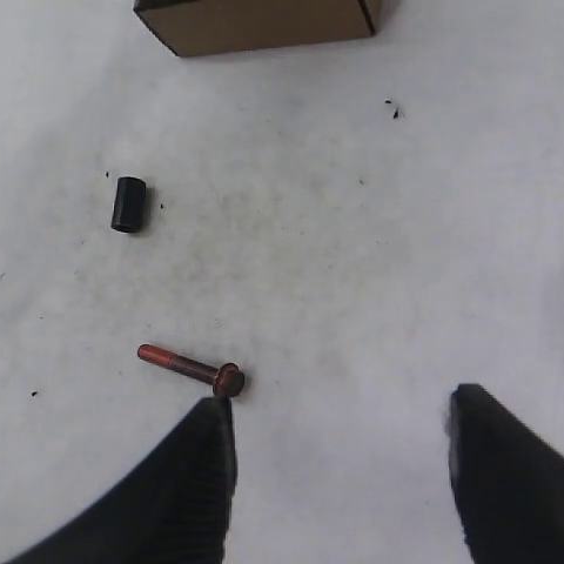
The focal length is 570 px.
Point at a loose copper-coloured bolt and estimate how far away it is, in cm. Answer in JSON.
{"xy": [189, 368], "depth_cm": 33.7}
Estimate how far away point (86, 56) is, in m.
0.457
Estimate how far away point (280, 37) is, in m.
0.386
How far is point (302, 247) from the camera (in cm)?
34.9
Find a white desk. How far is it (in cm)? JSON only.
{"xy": [539, 176], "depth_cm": 31.4}
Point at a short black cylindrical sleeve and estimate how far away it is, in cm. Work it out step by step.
Location: (129, 203)
Endpoints: (126, 231), (134, 178)
Size in the image = √((134 − 126)² + (231 − 178)²) = 54 px
Real size ≈ 3.6 cm
Distance from the camera = focal length × real size / size in the image = 570 × 3.6 / 54 = 38.0 cm
